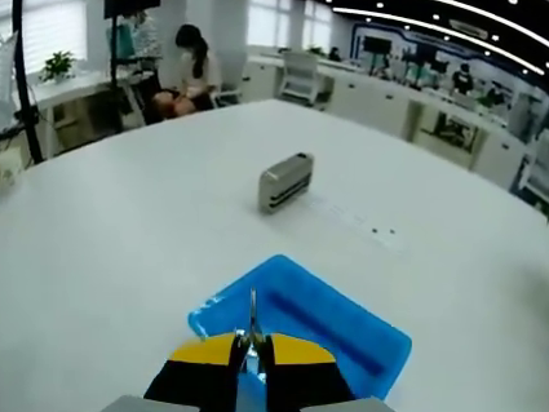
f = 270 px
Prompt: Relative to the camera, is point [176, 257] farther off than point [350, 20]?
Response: no

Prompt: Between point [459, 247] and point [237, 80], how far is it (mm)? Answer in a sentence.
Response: It comes to 2121 mm.

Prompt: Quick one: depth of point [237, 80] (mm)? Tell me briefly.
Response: Around 2092 mm.

